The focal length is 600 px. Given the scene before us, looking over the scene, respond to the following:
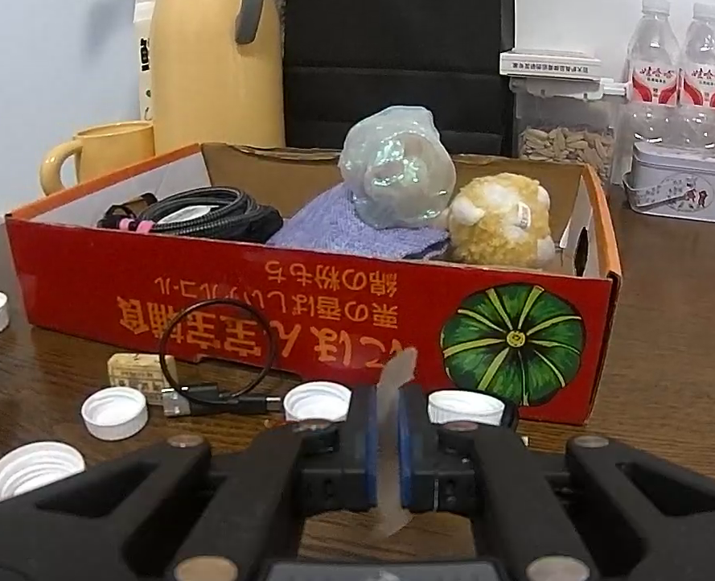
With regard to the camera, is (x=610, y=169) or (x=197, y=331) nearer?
(x=197, y=331)

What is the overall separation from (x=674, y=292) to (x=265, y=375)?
0.934ft

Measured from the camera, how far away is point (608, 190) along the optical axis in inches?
22.61

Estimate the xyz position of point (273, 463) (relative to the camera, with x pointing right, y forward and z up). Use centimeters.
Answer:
(-1.2, 8.5, -2.5)

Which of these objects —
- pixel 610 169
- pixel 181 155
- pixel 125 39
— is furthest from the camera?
pixel 125 39

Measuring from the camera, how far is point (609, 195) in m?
0.58

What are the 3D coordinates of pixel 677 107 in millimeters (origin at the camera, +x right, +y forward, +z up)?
(350, 566, 197)

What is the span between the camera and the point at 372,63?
620mm

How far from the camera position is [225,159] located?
0.50 m

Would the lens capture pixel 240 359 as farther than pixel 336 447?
Yes

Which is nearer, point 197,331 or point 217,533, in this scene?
point 217,533

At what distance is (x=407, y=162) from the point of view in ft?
1.04

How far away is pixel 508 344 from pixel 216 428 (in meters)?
0.13

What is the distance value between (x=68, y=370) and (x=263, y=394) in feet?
0.38

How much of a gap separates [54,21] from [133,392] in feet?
3.03

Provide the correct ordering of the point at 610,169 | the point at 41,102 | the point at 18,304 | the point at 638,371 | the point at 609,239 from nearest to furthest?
1. the point at 609,239
2. the point at 638,371
3. the point at 18,304
4. the point at 610,169
5. the point at 41,102

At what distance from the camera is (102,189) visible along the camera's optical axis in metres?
0.39

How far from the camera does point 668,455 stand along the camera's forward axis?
22.3 centimetres

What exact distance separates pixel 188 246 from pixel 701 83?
569 millimetres

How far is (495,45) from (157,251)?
1.412 ft

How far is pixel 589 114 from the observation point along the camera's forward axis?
1.778 ft

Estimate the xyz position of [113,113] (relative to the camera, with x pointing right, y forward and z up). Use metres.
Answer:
(-0.410, 0.909, 0.288)

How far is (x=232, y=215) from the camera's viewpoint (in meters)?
0.38
